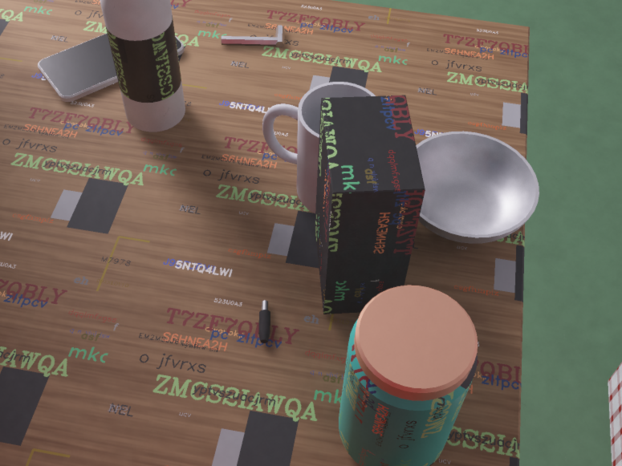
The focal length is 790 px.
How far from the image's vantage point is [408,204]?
1.829 ft

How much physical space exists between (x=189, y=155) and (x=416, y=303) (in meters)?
0.346

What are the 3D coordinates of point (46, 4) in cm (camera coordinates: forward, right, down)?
(90.4, -30.0, -25.9)

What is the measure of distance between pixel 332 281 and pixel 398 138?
5.08 inches

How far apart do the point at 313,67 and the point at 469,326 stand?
0.436m

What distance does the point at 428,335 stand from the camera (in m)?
0.495

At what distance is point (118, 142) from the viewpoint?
0.782 m

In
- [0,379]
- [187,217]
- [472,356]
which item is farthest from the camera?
[187,217]

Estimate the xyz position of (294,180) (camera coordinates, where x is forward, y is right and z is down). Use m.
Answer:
(0.759, -0.016, -0.051)

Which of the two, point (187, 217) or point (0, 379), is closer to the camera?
point (0, 379)

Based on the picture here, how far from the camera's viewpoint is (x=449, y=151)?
0.756m

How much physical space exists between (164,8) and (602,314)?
4.003ft

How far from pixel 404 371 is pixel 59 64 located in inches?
21.38

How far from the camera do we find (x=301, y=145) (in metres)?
0.684

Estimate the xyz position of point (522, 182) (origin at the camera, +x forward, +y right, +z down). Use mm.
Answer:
(732, 195, -47)

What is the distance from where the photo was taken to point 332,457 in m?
0.597

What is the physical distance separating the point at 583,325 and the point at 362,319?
3.989ft

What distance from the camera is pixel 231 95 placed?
2.704ft

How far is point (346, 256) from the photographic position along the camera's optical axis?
603 mm

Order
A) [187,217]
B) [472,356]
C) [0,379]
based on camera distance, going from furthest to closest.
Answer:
[187,217] > [0,379] > [472,356]

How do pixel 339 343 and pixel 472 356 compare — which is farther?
pixel 339 343

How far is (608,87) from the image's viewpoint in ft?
6.592

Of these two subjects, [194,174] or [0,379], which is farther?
[194,174]
